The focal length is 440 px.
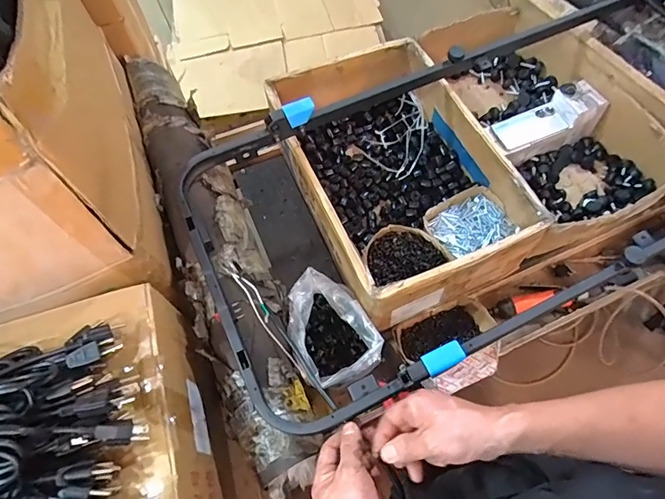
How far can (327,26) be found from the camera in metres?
2.19

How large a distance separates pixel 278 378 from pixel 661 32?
1.08m

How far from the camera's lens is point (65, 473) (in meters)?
0.48

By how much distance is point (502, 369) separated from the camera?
56.45 inches

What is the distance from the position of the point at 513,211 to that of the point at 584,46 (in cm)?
45.1

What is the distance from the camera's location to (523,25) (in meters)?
1.08

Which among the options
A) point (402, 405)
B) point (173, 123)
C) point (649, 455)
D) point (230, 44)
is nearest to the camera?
point (649, 455)

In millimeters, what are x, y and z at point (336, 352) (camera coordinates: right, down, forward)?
(8, 183, 792)

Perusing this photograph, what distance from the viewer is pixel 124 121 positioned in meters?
0.73

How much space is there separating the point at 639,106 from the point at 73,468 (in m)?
1.13

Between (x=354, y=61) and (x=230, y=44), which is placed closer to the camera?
(x=354, y=61)

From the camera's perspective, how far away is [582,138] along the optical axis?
1037 millimetres

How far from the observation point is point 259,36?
7.033ft

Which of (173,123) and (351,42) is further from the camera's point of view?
(351,42)

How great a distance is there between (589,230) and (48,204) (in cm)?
83.8

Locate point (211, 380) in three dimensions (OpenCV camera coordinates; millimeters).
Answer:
(-185, 201, 693)

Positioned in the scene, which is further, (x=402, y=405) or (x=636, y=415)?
(x=402, y=405)

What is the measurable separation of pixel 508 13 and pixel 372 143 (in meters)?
0.51

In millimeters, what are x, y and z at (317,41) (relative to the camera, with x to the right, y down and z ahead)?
(-71, -999, 2138)

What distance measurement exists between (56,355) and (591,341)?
1.49 m

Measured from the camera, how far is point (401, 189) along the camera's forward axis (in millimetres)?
950

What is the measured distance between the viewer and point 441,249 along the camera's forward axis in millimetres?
816

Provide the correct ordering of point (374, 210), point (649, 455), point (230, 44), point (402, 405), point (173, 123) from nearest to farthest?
1. point (649, 455)
2. point (402, 405)
3. point (173, 123)
4. point (374, 210)
5. point (230, 44)
